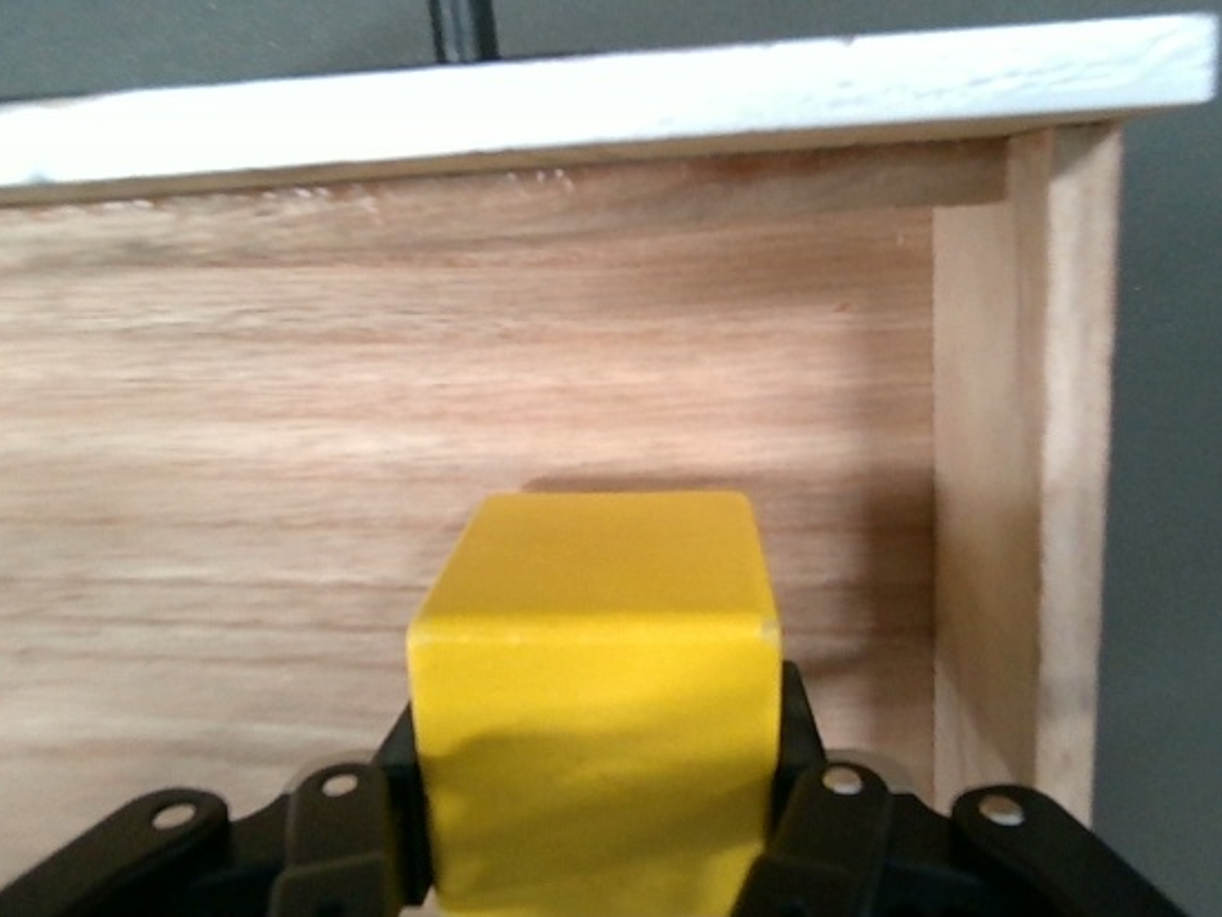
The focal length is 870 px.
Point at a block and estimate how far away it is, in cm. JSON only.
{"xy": [594, 634], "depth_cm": 11.2}
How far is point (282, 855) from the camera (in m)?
0.10
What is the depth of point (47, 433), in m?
0.17
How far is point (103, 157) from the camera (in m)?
0.09
